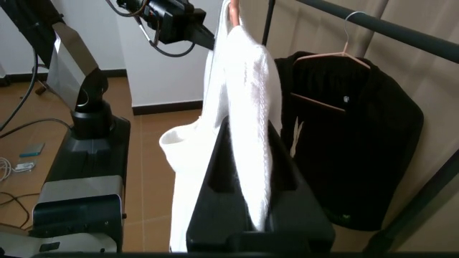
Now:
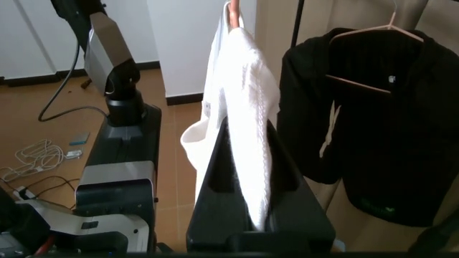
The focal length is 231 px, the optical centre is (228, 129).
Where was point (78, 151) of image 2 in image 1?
[30, 163]
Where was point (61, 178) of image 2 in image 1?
[7, 194]
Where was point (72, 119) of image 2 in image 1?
[24, 128]
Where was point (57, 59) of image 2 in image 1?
[8, 62]
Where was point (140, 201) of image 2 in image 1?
[107, 218]
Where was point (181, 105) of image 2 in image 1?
[147, 115]
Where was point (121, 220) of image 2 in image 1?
[86, 239]
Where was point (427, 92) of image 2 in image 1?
[374, 112]
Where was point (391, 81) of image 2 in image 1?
[345, 101]
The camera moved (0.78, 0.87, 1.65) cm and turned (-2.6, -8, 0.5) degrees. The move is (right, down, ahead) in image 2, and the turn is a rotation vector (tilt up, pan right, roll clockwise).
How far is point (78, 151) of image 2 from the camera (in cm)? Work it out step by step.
Same point in image 1: (30, 163)
Lens distortion: small
With the camera's turn undone = (30, 163) rotated by (2.6, 8, -0.5) degrees = (81, 151)
Disparity in x = 81 - 78 = 3 px, too small to triangulate
Depth by eye ~ 172.0 cm
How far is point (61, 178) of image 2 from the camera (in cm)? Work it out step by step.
Same point in image 1: (7, 194)
Lens distortion: too large to triangulate
Depth by eye ~ 153.5 cm
